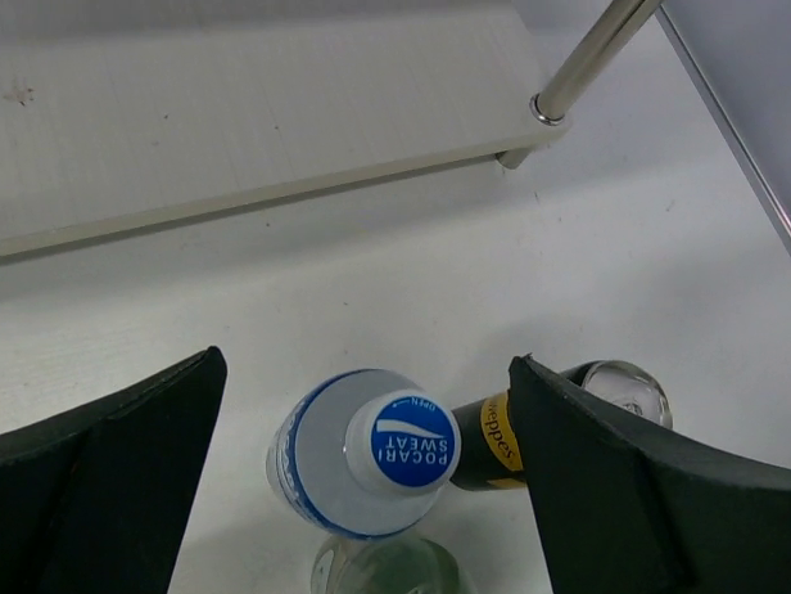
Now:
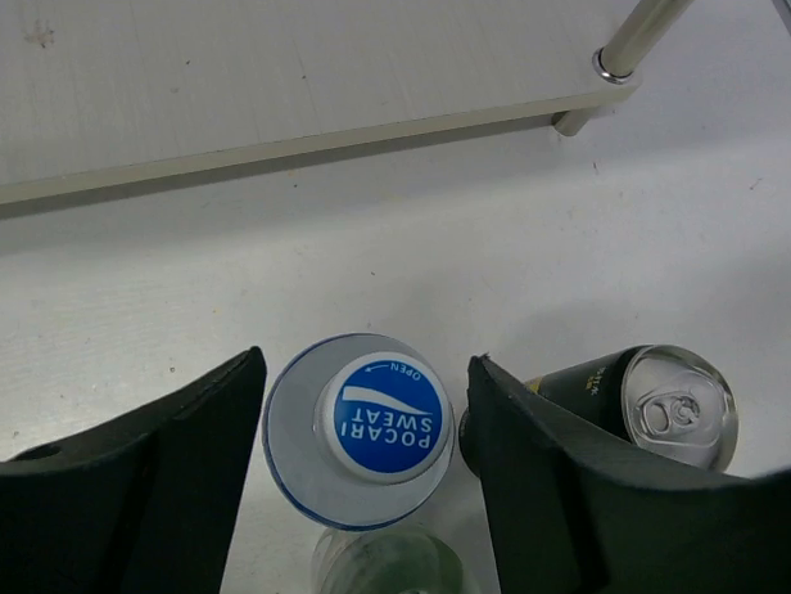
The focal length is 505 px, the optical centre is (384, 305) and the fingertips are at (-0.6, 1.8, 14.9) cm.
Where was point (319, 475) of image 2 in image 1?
[347, 493]
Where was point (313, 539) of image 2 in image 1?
[310, 557]
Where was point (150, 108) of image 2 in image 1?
[133, 162]
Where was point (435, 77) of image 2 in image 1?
[395, 125]
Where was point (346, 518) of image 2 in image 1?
[368, 529]
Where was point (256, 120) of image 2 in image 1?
[234, 170]
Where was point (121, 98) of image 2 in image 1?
[103, 153]
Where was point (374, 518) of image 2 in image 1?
[390, 527]
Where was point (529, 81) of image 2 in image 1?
[477, 126]
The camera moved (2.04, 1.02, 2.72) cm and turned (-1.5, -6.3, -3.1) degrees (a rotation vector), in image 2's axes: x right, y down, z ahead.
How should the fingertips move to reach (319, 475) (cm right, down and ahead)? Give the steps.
In image 1: (347, 493)
Lens distortion: small
With the camera's turn undone = (347, 493) rotated by (1.5, 6.3, 3.1) degrees = (393, 477)
Disparity in x = 393 - 319 = 74 px
Pixels from centre = 393 - 384 = 9 px
Depth = (focal length × move right - pixels from centre × move ahead) / disparity = (505 × 2.04 - 9 × 2.72) / 74 = (1030.2 - 24.48) / 74 = 1005.72 / 74 = 13.6 cm
Right of the camera = (x - centre x) × depth / focal length = (319 - 384) × 13.6 / 505 = -1.8 cm
Down from the camera = (y - centre y) × depth / focal length = (475 - 305) × 13.6 / 505 = 4.6 cm
Offset = (right, down, depth) - fingertips = (-1.8, 4.6, 13.6) - (-0.6, 1.8, 14.9) = (-1.2, 2.8, -1.3) cm
Between the fingers? maybe
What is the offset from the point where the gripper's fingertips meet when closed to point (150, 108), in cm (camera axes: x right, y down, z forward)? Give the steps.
In image 1: (133, 162)
Lens distortion: small
With the camera's turn undone = (133, 162) rotated by (1.5, 6.3, 3.1) degrees = (205, 143)
Disparity in x = 205 - 150 = 55 px
Pixels from centre = 205 - 384 = -179 px
Depth = (focal length × move right - pixels from centre × move ahead) / disparity = (505 × 2.04 - (-179) × 2.72) / 55 = (1030.2 - (-486.88)) / 55 = 1517.08 / 55 = 27.6 cm
Right of the camera ≈ -12.9 cm
Down from the camera ≈ -10.9 cm
Offset = (right, down, depth) - fingertips = (-12.9, -10.9, 27.6) - (-0.6, 1.8, 14.9) = (-12.3, -12.7, 12.7) cm
Between the fingers? no
